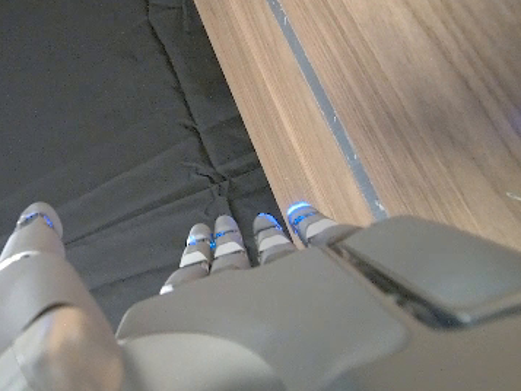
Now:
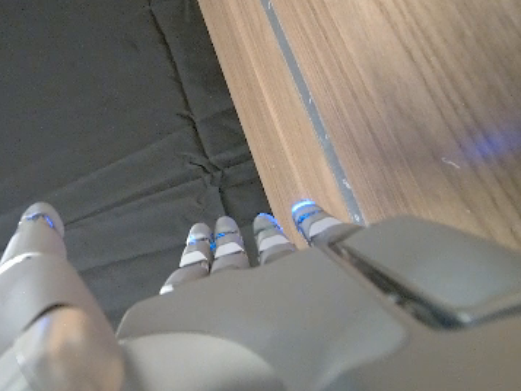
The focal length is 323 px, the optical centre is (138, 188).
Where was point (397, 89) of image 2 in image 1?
[448, 117]
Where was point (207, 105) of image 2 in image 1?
[211, 115]
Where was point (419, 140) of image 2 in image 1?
[476, 172]
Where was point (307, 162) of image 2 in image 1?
[329, 179]
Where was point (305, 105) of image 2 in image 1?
[328, 123]
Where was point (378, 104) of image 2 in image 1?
[423, 130]
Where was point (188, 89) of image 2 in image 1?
[191, 99]
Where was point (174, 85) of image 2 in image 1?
[176, 95]
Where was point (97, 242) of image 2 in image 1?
[104, 259]
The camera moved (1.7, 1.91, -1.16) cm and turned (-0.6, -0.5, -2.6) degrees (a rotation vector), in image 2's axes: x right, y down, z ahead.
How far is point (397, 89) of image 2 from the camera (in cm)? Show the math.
Same point in image 1: (448, 117)
Lens distortion: small, but non-square pixels can throw off triangulation
Estimated depth ≈ 15.4 cm
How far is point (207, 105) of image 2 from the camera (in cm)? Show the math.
Same point in image 1: (211, 115)
Lens distortion: small, but non-square pixels can throw off triangulation
Estimated depth ≈ 64.8 cm
